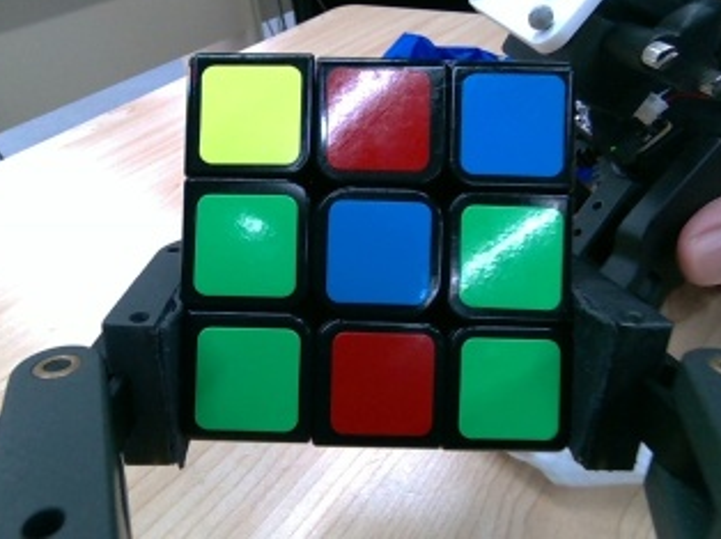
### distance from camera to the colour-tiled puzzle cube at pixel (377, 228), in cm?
It's 8 cm away.

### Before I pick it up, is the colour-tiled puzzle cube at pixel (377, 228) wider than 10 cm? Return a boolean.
false

